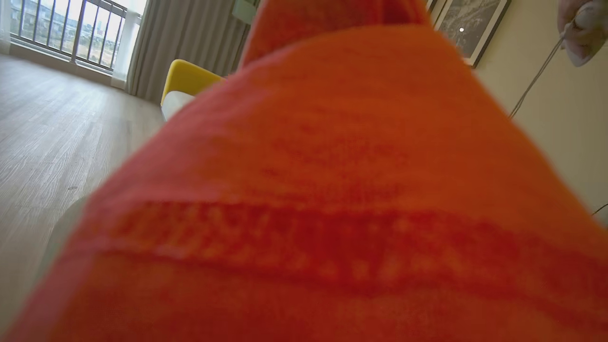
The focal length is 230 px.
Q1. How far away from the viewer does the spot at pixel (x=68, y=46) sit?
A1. 8.7 feet

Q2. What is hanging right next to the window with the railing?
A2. A long grey-brown curtain hangs next to the window, along with a sheer white one.

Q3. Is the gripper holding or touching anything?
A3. The gripper's jaws can't be made out, but an orange-red cloth with a raised band fills the view right in front of the camera.

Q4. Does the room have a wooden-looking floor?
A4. Yes, it does.

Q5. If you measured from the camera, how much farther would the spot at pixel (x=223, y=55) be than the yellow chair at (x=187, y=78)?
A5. 3.1 feet

